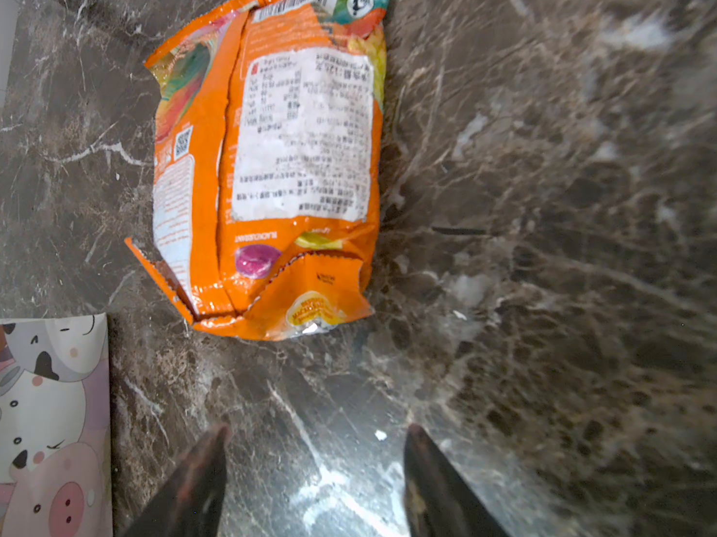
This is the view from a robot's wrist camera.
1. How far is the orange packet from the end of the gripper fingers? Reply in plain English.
approx 116 millimeters
